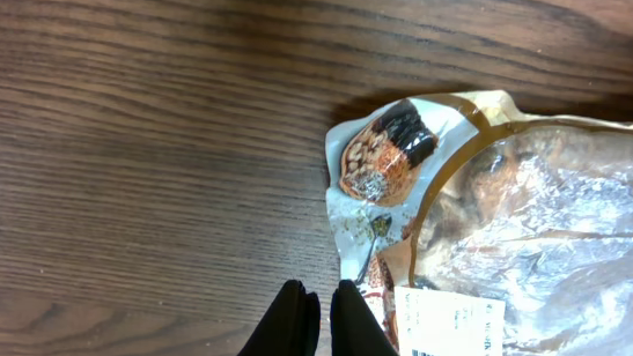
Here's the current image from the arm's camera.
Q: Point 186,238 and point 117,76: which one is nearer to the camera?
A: Point 117,76.
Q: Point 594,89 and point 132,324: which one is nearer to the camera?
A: Point 594,89.
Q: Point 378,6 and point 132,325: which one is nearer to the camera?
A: Point 378,6.
